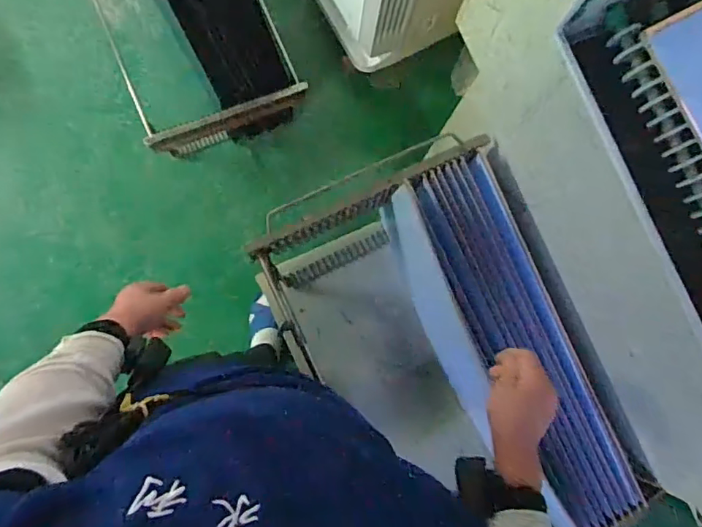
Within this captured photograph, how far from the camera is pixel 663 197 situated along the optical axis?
634 mm

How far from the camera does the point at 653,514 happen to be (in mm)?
767

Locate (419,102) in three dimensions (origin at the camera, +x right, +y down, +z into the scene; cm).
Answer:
(21.9, -50.6, 162.8)

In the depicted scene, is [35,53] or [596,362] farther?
[35,53]

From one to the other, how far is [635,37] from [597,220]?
22.4 centimetres

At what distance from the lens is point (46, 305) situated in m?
1.62

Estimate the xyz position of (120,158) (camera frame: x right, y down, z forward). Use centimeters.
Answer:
(-69.9, -31.8, 163.3)

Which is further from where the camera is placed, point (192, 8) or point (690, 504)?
point (192, 8)

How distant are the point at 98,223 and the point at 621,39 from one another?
1498mm

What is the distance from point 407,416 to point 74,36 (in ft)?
5.21

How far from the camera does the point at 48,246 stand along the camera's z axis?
1.62 meters

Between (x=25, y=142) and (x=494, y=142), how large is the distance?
150.0 cm

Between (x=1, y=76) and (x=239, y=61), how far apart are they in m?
0.86

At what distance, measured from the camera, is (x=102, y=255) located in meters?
1.63

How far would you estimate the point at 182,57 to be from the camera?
1667 millimetres

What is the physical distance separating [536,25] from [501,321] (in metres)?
0.42

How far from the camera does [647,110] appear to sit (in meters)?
0.61

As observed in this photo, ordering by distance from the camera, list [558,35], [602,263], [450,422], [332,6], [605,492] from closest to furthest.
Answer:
1. [558,35]
2. [602,263]
3. [605,492]
4. [450,422]
5. [332,6]

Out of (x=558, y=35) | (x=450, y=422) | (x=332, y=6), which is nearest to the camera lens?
(x=558, y=35)

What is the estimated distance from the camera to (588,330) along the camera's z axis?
80.9cm

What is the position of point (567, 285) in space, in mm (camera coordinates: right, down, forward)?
(353, 36, 817)

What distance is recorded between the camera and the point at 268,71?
53.75 inches

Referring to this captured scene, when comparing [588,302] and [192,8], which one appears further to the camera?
[192,8]
